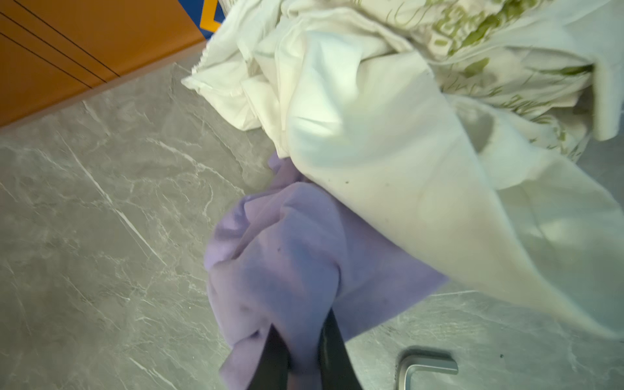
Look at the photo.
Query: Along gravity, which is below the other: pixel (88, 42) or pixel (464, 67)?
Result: Pixel (88, 42)
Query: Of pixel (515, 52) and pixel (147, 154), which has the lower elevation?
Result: Pixel (147, 154)
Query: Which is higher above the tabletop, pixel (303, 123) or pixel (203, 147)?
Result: Pixel (303, 123)
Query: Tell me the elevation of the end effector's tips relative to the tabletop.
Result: 0.159 m
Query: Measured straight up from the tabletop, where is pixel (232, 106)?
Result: 0.016 m
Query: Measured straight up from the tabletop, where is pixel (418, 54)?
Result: 0.110 m
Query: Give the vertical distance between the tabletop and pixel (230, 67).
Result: 0.035 m
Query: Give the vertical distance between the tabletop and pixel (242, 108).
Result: 0.017 m
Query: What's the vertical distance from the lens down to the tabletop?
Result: 0.260 m
